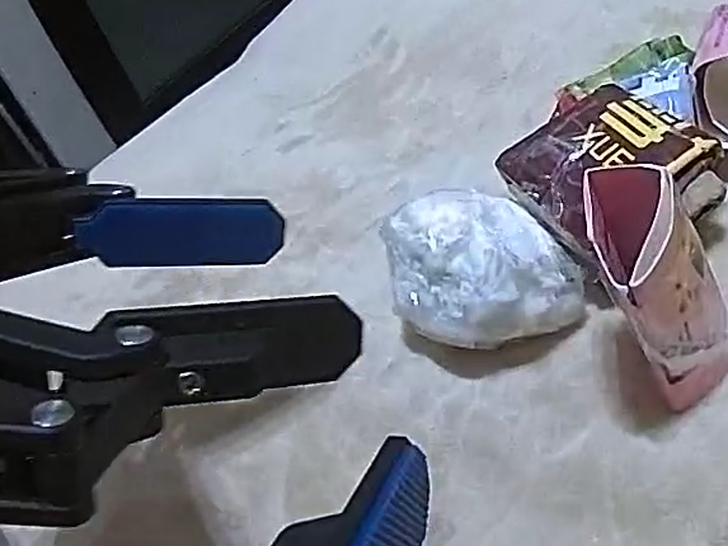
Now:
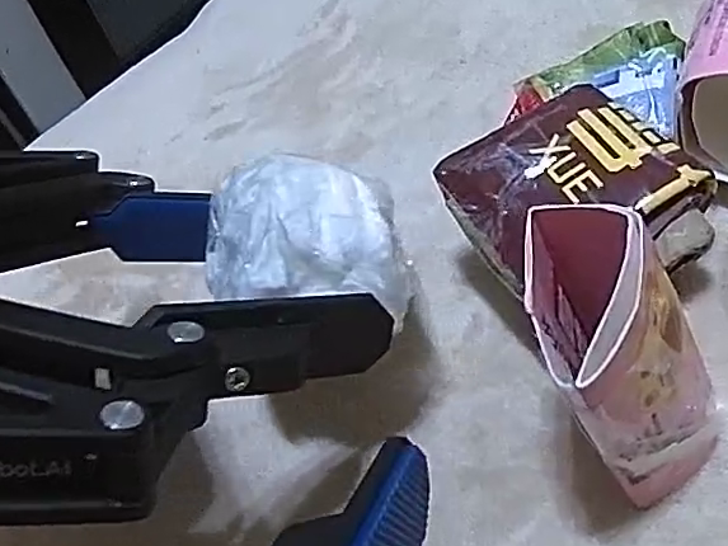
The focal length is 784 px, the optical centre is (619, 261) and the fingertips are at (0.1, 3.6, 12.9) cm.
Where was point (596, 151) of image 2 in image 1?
[625, 133]
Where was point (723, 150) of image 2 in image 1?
out of view
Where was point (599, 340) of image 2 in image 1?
[642, 260]
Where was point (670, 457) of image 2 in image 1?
[700, 362]
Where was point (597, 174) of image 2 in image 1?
[629, 150]
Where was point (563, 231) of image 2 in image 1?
[610, 186]
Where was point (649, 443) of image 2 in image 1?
[683, 346]
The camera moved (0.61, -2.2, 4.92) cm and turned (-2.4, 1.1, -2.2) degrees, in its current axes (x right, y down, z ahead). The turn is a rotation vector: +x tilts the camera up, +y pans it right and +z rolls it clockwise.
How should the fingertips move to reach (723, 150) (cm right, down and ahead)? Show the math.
Same point in image 1: out of view, so can't triangulate
Depth: about 20.8 cm
Right of the camera = (x - centre x) * depth / focal length = (723 - 619) * 20.8 / 784 = 2.8 cm
Down from the camera = (y - centre y) * depth / focal length = (150 - 261) * 20.8 / 784 = -2.9 cm
From the fingertips = (right, down, depth) - fingertips = (2.8, -2.9, 20.8) - (0.1, 3.6, 12.9) = (2.7, -6.5, 7.9) cm
Would the fingertips close on that exact spot? no
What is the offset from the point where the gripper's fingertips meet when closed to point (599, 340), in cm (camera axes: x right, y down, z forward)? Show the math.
Same point in image 1: (642, 260)
Lens distortion: small
With the camera's turn undone = (642, 260) rotated by (2.4, -1.1, 2.2) degrees = (628, 228)
Parallax in y = 228 - 340 = -112 px
Pixels from centre = 228 - 261 = -33 px
Depth = (focal length * move down - pixels from centre * move ahead) / parallax = (784 * (-2.2) - (-33) * 4.92) / (-112) = (-1724.8 - (-162.36)) / (-112) = -1562.44 / (-112) = 14.0 cm
Right of the camera = (x - centre x) * depth / focal length = (599 - 619) * 14.0 / 784 = -0.4 cm
Down from the camera = (y - centre y) * depth / focal length = (340 - 261) * 14.0 / 784 = 1.4 cm
From the fingertips = (right, down, depth) - fingertips = (-0.4, 1.4, 14.0) - (0.1, 3.6, 12.9) = (-0.5, -2.2, 1.1) cm
Would the fingertips close on that exact spot? no
